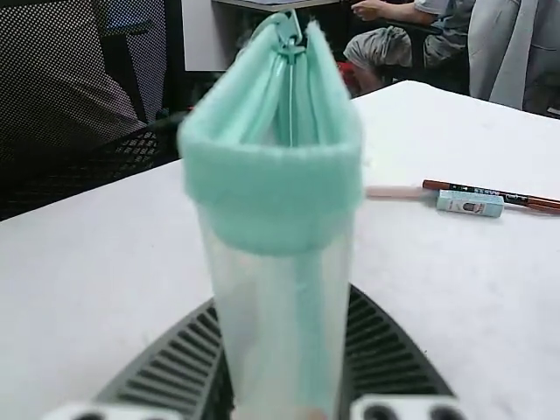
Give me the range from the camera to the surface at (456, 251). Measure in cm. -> 32.0
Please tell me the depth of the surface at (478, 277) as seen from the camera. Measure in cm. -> 29.6
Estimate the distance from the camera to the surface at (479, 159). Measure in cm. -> 41.8
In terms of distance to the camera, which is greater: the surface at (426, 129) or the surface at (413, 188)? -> surface at (426, 129)
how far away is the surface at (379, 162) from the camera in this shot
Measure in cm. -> 43.8
